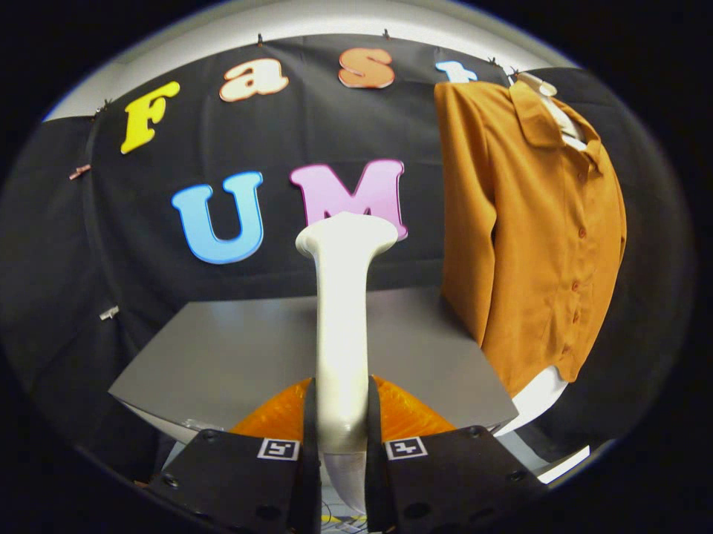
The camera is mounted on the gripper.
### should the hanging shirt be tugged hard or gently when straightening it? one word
gently

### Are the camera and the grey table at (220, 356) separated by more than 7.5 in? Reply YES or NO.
YES

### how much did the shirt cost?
i can't tell the shirt's price from a photo.

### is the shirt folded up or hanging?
hanging up, not folded

